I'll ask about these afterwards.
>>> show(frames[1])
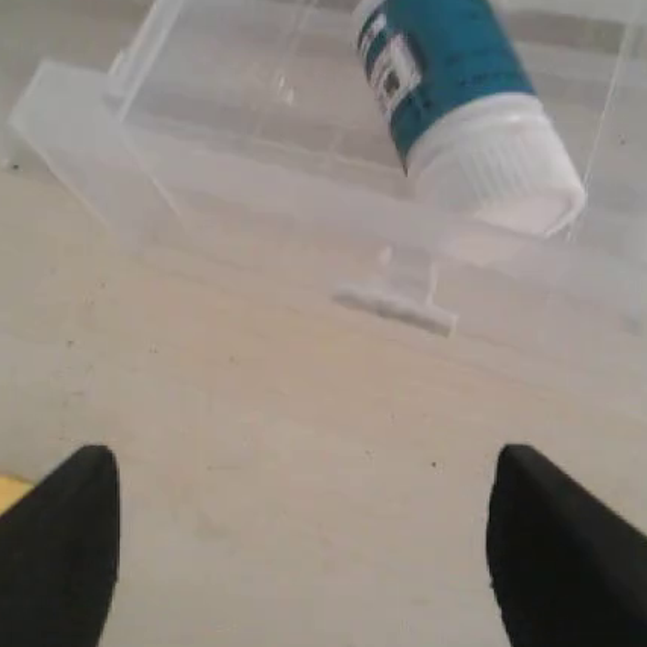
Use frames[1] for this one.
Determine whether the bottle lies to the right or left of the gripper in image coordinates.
right
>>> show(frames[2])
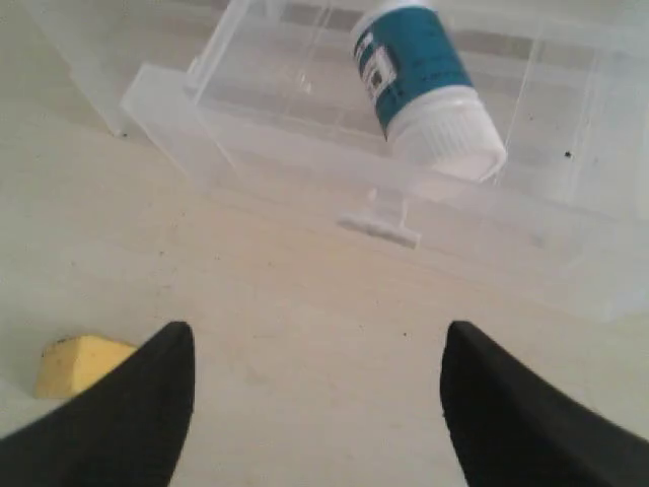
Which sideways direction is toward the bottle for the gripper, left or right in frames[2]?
right
